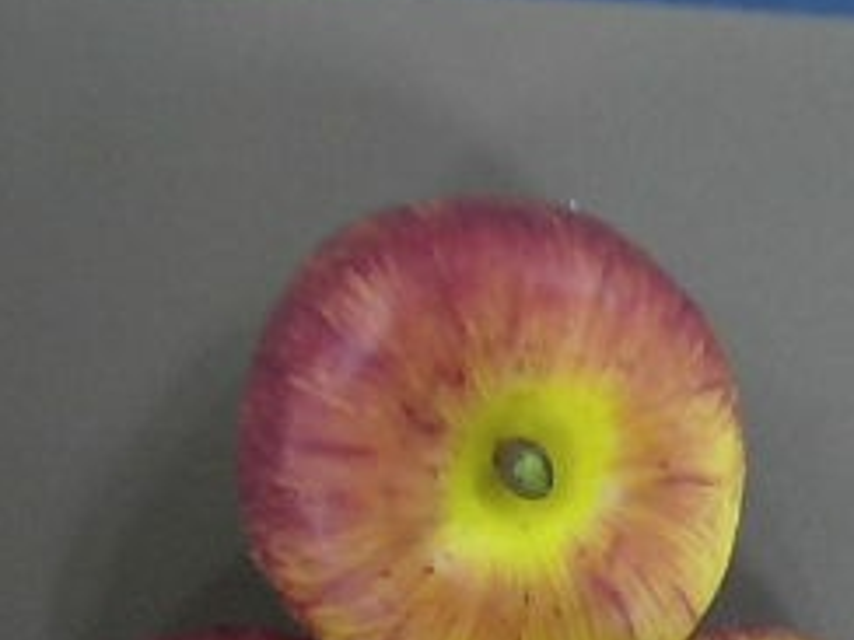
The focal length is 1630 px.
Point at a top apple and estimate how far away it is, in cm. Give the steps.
Location: (495, 456)
Opposite edges: (242, 477), (737, 409)
Span in pixels = sqrt((737 - 242)^2 + (477 - 409)^2) = 500 px
Physical span: about 6.4 cm
Depth = focal length * physical span / span in pixels = 1630 * 6.4 / 500 = 20.9 cm
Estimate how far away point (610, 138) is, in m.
0.27
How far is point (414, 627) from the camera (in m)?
0.20
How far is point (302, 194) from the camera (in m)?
0.26
